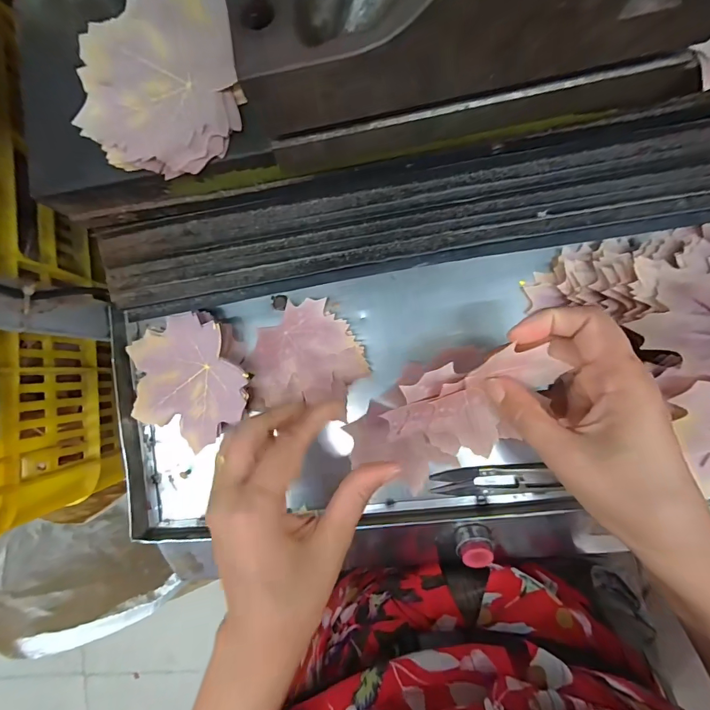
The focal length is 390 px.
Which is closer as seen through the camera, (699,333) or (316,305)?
(699,333)

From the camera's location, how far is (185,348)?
289 millimetres

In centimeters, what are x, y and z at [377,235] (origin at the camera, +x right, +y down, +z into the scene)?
(1.4, -7.9, 25.9)

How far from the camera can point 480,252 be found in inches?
10.66

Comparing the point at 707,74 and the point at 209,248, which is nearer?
the point at 707,74

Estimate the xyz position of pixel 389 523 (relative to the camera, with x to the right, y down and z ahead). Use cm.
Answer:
(2.6, 13.3, 31.4)

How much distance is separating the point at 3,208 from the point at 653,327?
0.461m

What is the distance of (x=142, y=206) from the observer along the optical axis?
24.0 centimetres

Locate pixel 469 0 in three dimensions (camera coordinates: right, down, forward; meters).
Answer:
(0.035, -0.110, 0.122)

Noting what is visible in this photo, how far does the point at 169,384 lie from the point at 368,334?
6.20 inches

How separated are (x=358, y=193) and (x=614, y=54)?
0.141m

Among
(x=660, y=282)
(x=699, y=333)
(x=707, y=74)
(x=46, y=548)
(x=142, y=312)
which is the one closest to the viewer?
(x=707, y=74)

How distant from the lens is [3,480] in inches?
11.22

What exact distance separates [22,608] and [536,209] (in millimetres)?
709

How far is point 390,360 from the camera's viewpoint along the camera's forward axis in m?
0.310

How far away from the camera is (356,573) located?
14.12 inches

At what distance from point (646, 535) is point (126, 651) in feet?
5.373

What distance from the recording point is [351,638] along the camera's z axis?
29.9 centimetres

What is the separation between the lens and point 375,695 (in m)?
0.246

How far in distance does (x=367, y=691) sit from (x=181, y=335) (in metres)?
0.266

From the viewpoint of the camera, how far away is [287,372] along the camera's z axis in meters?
0.307

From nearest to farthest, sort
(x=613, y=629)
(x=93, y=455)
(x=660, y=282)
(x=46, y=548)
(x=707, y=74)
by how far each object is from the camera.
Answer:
1. (x=707, y=74)
2. (x=660, y=282)
3. (x=613, y=629)
4. (x=93, y=455)
5. (x=46, y=548)
